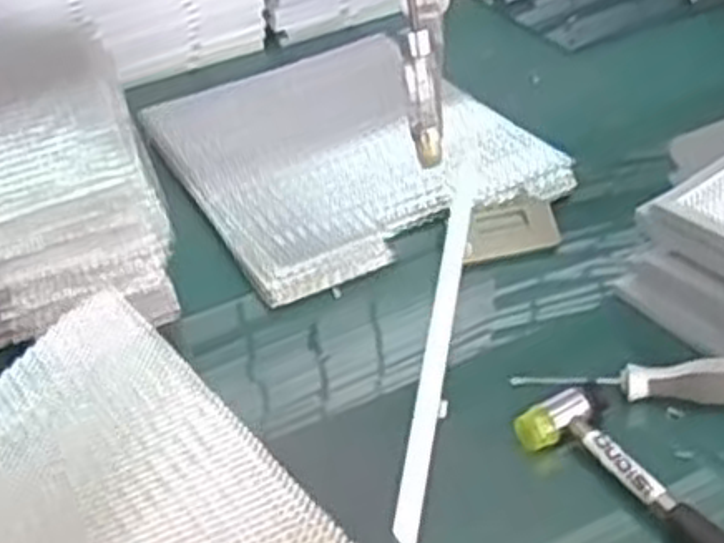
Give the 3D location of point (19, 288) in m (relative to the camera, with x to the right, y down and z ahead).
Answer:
(-0.211, 0.010, 0.658)

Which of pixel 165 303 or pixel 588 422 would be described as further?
pixel 165 303

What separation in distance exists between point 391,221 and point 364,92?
0.797 feet

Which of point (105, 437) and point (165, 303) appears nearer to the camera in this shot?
point (105, 437)

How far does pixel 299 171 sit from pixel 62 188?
0.31 m

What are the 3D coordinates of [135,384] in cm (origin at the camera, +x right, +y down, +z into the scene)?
(-13.1, 6.5, 61.7)

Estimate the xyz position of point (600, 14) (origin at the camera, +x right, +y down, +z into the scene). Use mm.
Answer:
(294, -318, 1323)

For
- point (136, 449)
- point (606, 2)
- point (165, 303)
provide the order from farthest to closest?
point (606, 2)
point (165, 303)
point (136, 449)

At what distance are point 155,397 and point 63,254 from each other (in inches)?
4.40

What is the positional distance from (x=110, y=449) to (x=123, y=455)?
0.46 inches

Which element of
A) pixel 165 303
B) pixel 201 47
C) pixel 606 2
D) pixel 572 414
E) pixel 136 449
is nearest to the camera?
pixel 136 449

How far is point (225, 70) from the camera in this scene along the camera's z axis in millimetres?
1171

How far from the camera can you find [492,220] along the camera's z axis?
85.0 cm

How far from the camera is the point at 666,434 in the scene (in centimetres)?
76.6

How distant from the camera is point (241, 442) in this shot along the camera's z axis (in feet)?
1.85

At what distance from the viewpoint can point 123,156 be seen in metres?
0.68

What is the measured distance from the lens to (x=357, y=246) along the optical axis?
83.6 centimetres

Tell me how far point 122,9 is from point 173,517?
68.5cm

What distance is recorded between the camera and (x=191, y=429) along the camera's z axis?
1.905ft

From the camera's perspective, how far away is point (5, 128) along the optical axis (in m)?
0.72

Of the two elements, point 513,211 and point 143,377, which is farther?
point 513,211

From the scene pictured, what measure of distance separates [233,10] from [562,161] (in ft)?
1.44

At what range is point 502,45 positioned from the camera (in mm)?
1171
